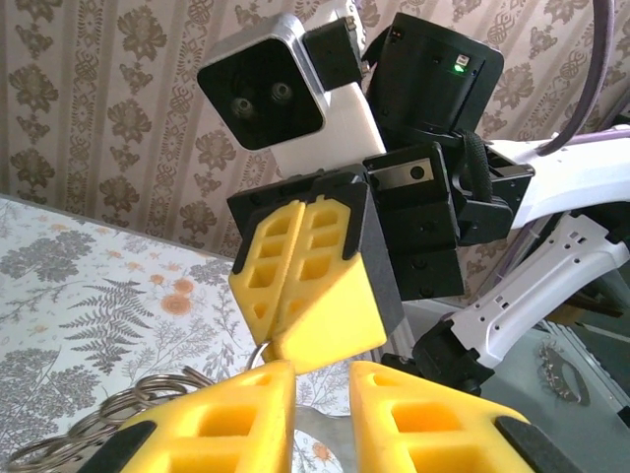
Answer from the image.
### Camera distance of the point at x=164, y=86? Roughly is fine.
589 millimeters.

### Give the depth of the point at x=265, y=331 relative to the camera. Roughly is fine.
114 millimeters.

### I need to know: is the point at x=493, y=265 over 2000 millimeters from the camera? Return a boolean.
False

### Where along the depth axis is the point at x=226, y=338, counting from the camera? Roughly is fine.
526 millimeters.

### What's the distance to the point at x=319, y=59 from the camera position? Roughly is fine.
144 millimeters.

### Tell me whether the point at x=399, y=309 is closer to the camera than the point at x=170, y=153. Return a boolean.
True

